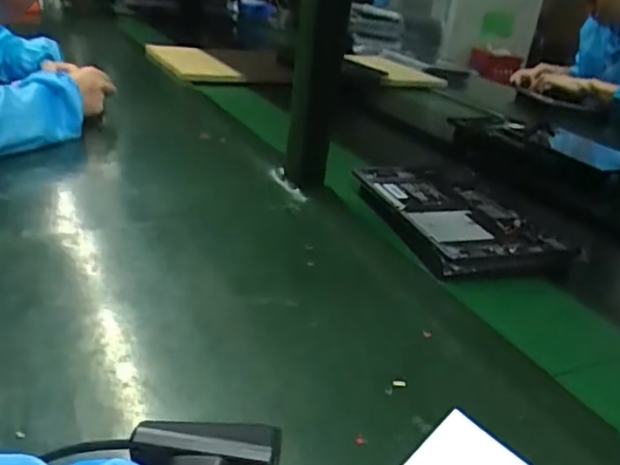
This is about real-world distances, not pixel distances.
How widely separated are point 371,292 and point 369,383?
13.6 cm

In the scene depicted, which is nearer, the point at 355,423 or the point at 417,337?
the point at 355,423

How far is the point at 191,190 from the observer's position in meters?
0.721

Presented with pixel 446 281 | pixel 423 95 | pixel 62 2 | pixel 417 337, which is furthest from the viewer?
pixel 62 2

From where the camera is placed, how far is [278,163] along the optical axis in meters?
0.816

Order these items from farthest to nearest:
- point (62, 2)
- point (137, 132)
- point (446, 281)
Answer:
point (62, 2)
point (137, 132)
point (446, 281)

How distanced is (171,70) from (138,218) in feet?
2.618

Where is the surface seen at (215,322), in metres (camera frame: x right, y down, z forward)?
(-0.077, 0.073, 0.483)

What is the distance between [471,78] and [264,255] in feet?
4.499

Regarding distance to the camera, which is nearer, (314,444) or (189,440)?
(189,440)

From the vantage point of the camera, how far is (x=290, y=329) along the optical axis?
19.33 inches

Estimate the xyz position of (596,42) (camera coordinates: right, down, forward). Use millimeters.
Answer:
(776, -515, 1608)

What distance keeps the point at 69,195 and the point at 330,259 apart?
33.2cm

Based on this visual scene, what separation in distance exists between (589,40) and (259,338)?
1.524m

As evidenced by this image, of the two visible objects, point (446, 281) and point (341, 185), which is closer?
point (446, 281)

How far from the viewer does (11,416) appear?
1.305ft

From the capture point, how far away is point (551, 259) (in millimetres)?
627

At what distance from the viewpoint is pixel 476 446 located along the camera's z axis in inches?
14.67

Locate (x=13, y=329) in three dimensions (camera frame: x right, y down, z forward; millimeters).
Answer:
(-231, 75, 462)

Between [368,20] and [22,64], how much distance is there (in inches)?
46.53

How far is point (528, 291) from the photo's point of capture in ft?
2.034

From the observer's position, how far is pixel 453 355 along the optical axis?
47.4cm

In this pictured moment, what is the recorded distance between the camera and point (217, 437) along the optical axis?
28.4 cm
